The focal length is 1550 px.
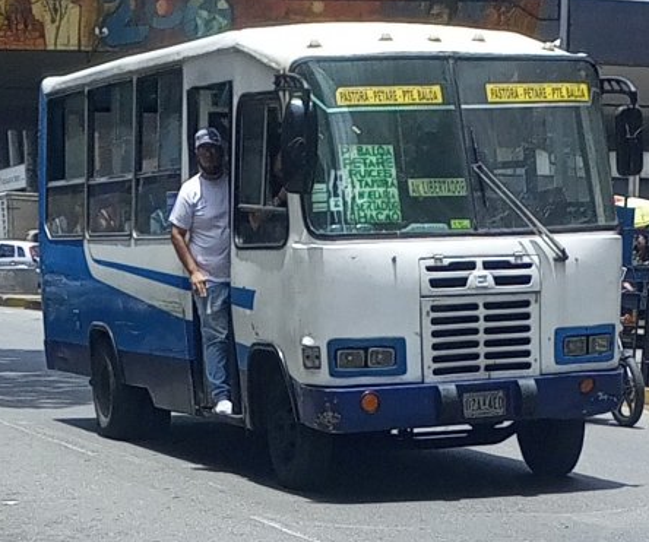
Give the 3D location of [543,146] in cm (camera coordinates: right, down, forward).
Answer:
(137, -78, 966)

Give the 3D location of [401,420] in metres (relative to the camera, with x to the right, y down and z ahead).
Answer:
(0.45, 0.88, 9.15)

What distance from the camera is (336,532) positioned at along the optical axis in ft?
28.1

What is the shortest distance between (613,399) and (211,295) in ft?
8.86

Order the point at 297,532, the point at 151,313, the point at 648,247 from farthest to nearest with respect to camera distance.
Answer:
the point at 648,247, the point at 151,313, the point at 297,532

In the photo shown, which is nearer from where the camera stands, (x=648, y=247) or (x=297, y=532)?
(x=297, y=532)

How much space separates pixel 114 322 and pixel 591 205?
417 cm

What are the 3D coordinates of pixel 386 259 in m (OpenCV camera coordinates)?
(0.36, -0.07, 9.09)

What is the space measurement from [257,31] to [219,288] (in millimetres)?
1712

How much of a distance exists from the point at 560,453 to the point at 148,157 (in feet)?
12.1

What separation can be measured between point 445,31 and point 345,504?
3081mm

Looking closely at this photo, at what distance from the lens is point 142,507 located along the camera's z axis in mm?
9422

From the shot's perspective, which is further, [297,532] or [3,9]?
[3,9]

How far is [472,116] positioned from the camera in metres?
9.52

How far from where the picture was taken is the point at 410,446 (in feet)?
32.5

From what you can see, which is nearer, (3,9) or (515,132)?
(515,132)

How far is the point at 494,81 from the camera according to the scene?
965 centimetres

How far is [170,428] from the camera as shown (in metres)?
13.3

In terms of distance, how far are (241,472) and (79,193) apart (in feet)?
10.4

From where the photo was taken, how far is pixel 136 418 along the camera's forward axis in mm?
12419

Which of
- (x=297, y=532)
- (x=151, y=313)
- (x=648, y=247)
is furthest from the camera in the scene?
(x=648, y=247)

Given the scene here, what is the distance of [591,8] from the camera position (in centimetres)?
3644

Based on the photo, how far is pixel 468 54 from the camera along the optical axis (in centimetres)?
963
